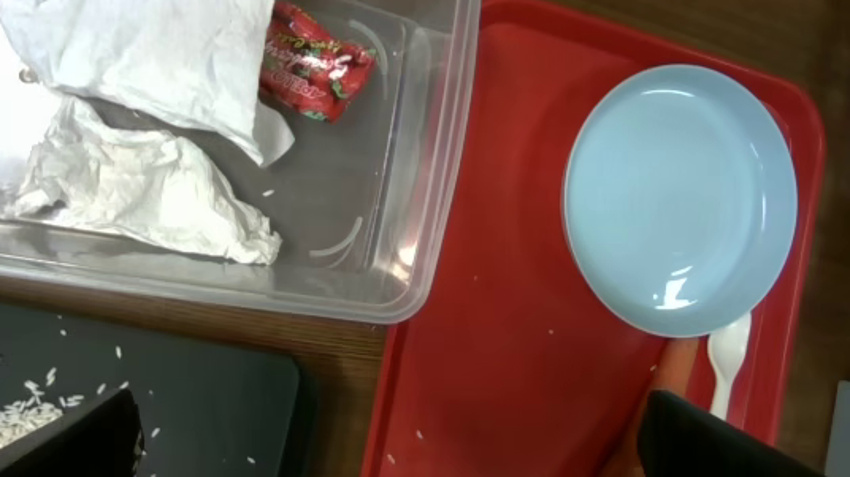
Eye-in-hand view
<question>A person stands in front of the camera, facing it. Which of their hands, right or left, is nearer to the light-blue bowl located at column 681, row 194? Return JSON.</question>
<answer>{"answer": "left"}</answer>
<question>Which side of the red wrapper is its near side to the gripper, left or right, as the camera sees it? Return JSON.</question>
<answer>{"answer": "right"}</answer>
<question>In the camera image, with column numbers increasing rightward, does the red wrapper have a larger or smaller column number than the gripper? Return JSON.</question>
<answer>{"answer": "smaller"}</answer>
